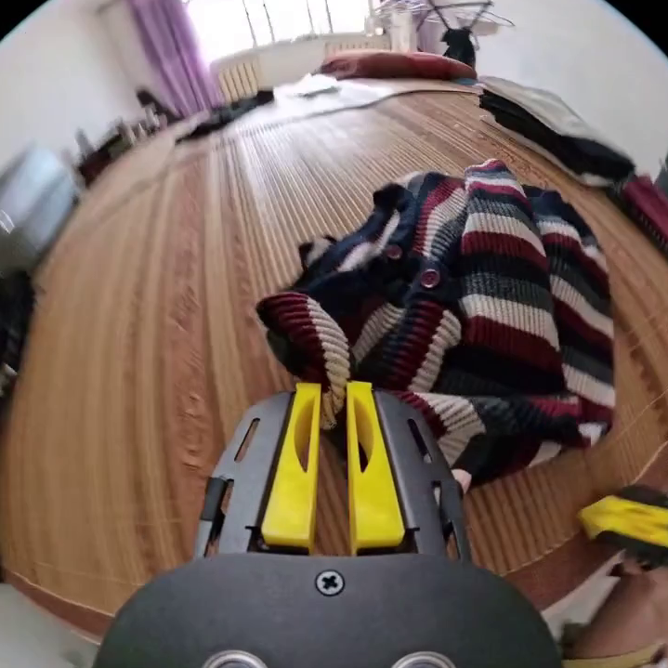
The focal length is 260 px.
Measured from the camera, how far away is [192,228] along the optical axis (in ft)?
1.70

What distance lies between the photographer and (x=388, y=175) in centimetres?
50.8

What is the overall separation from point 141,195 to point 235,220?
23.70 inches

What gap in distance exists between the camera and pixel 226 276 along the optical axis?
16.12 inches

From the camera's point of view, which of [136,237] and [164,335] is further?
[136,237]

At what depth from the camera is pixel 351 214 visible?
446mm

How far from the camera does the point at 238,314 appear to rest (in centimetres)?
36.3

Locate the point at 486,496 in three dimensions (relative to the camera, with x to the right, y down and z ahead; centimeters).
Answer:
(15.8, 15.6, 20.4)

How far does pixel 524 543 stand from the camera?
0.556 feet

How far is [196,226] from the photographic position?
51.9 cm

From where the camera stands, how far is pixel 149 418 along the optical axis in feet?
1.01

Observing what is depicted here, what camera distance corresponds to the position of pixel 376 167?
1.733 ft

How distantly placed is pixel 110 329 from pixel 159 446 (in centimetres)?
31.4

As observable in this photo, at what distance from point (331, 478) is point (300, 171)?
0.62 meters

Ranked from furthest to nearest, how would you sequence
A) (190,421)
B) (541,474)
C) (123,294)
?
1. (123,294)
2. (190,421)
3. (541,474)

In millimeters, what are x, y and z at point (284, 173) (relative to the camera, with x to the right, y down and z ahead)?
(-112, -387, 568)

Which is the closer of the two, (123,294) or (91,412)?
(91,412)

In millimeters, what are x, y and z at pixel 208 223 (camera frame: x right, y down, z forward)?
(-265, -248, 513)

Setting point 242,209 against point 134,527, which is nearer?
point 134,527

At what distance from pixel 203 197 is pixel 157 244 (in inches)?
6.69

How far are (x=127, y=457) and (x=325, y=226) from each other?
0.49m

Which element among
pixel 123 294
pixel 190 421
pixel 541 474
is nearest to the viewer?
pixel 541 474

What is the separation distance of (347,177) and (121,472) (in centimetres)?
68.0
